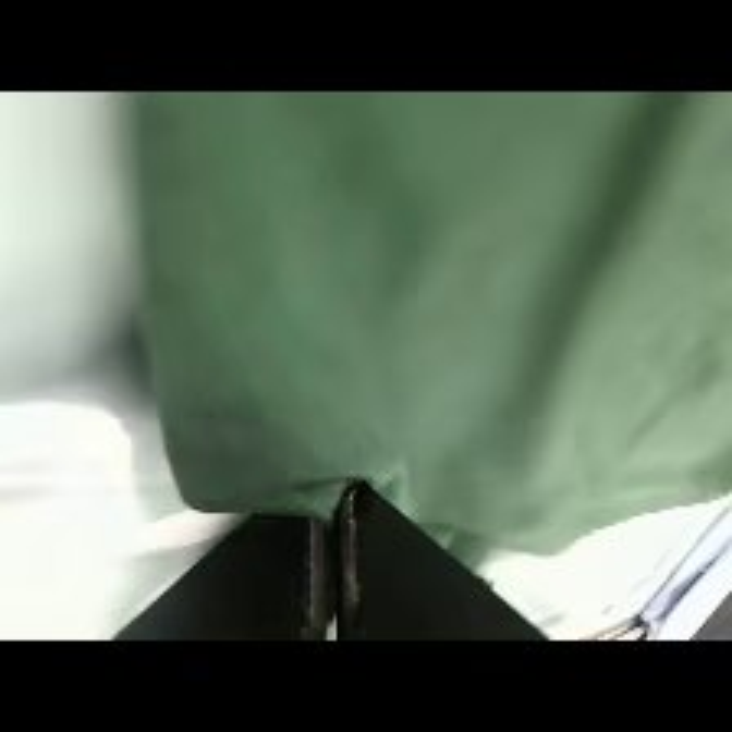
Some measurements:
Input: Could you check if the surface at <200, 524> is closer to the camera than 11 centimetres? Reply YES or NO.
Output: NO
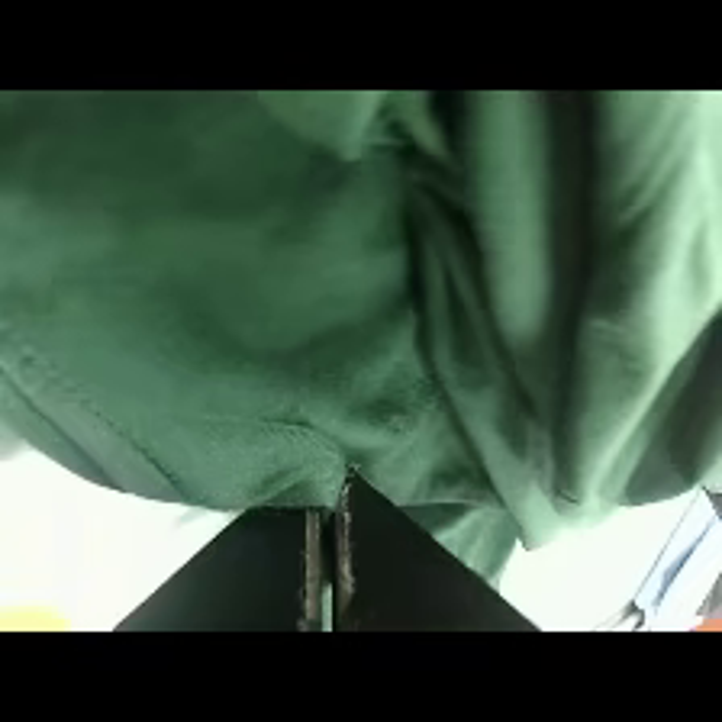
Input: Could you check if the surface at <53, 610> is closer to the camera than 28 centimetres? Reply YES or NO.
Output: YES
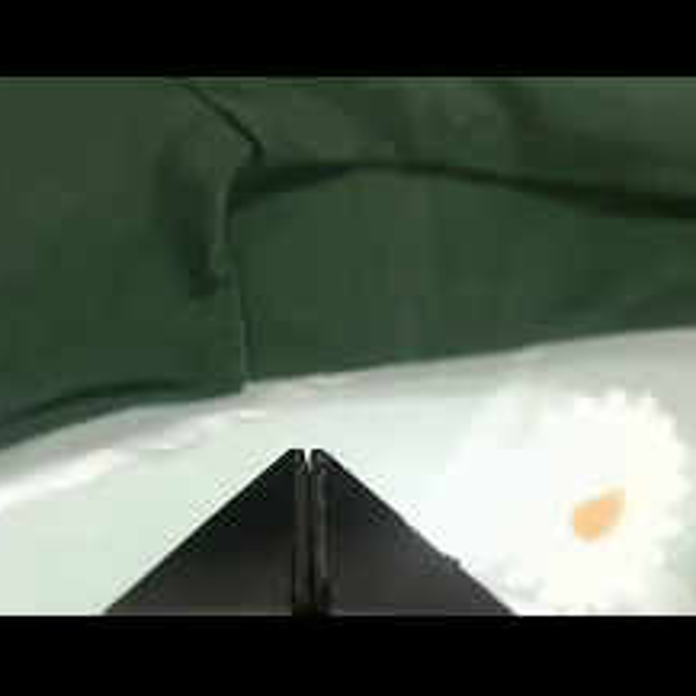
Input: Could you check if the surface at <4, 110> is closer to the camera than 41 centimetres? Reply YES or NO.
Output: YES
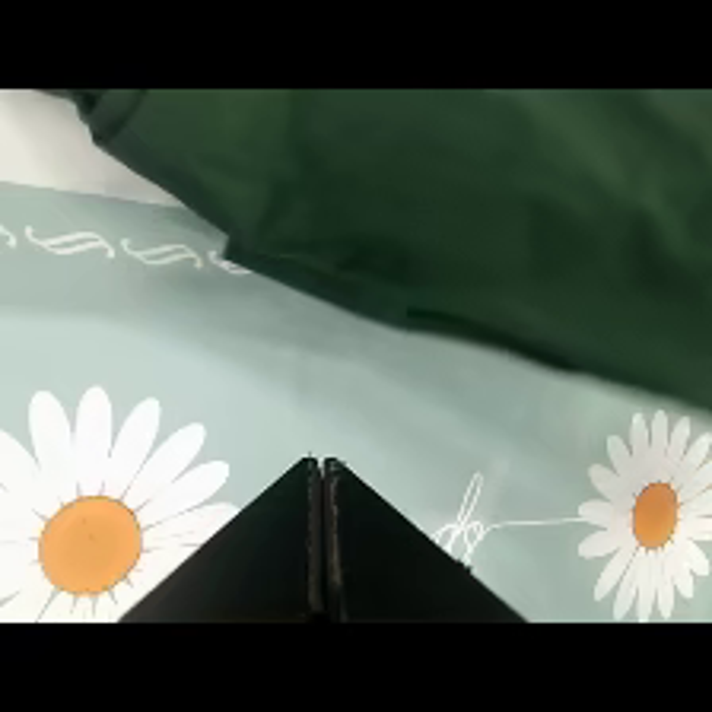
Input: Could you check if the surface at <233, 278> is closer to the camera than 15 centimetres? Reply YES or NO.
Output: NO
